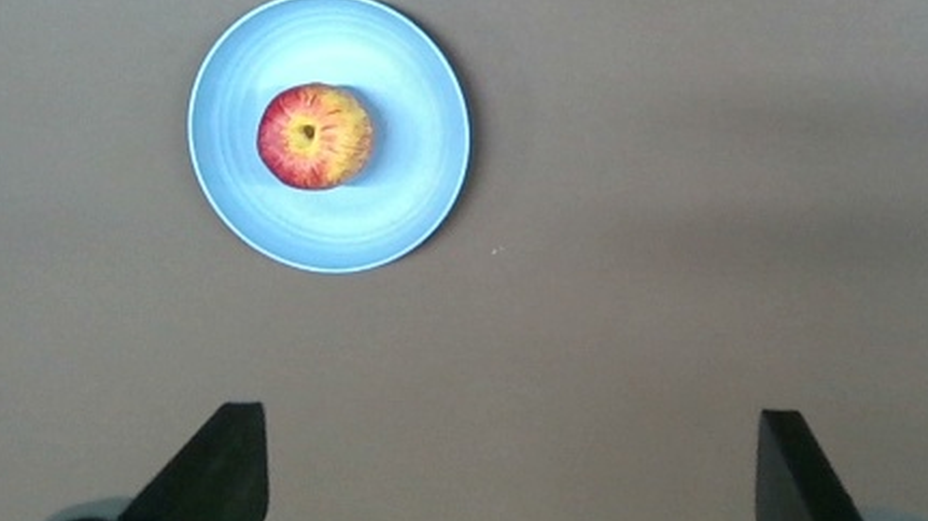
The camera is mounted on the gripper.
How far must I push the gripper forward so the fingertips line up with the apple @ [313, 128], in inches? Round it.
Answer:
roughly 15 in
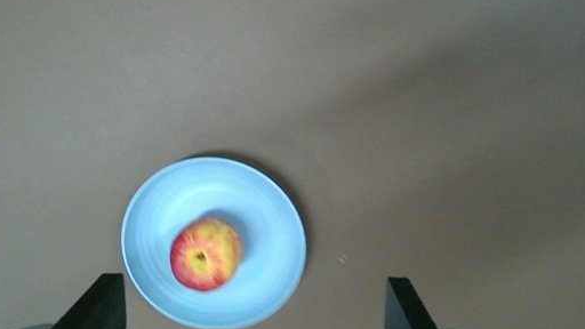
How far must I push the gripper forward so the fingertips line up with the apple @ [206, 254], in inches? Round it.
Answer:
roughly 11 in
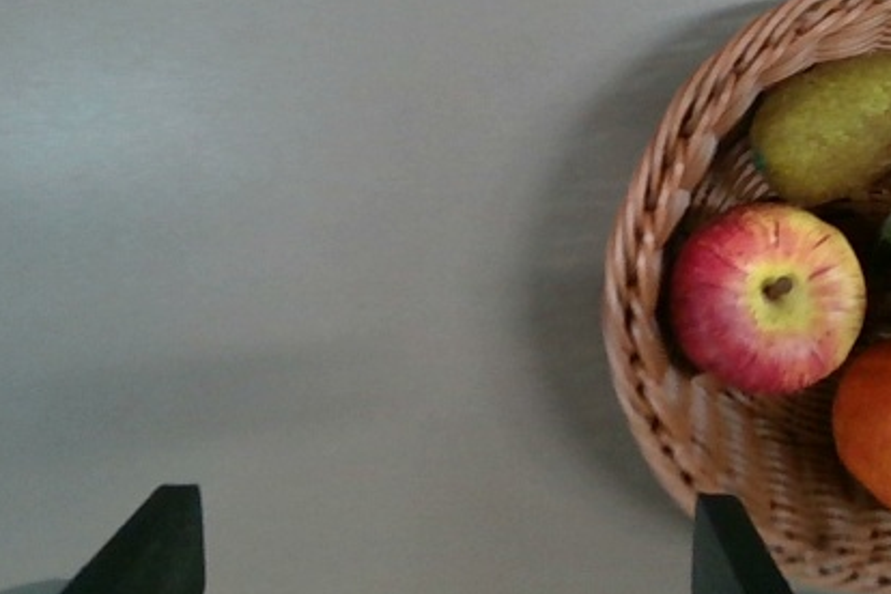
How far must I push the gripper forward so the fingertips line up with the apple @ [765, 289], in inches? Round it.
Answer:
roughly 6 in
